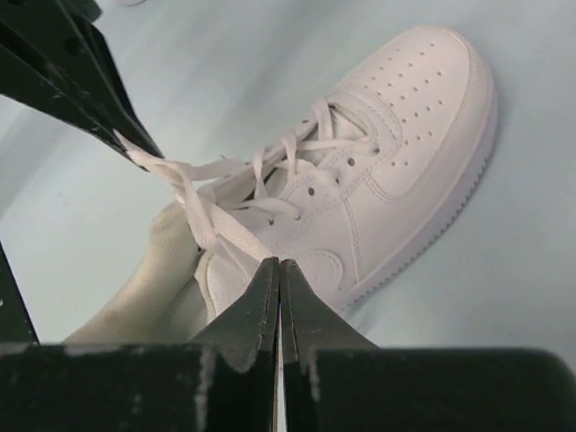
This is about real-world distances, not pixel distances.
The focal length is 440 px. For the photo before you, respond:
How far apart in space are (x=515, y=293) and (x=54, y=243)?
40.5 cm

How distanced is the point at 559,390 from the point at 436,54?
0.748 feet

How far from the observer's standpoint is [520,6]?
26.9 centimetres

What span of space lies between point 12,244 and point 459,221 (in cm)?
44.6

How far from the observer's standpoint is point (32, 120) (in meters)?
0.497

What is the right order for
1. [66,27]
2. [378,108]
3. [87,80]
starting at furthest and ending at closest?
[378,108] → [87,80] → [66,27]

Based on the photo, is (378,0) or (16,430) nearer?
(16,430)

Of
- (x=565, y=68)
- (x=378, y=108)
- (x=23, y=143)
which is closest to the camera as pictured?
(x=378, y=108)

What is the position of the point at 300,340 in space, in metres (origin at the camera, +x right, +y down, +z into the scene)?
(0.002, 0.023, 0.081)

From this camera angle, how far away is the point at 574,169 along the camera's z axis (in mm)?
235

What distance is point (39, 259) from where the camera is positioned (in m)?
0.433

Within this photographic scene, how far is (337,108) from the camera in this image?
23.3 cm

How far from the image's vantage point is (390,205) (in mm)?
228

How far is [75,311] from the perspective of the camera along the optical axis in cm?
39.1

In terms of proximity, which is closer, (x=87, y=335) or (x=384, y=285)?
(x=87, y=335)

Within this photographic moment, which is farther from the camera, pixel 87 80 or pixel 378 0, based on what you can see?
pixel 378 0

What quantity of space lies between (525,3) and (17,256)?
0.499 m

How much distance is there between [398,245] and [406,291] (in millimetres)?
38

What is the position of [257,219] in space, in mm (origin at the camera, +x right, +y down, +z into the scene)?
(-14, 2, 207)

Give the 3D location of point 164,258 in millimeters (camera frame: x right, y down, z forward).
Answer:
(-65, 23, 229)

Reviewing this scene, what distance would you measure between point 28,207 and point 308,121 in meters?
0.371

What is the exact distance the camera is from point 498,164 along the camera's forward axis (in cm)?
25.4

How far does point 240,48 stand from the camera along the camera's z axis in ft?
1.221
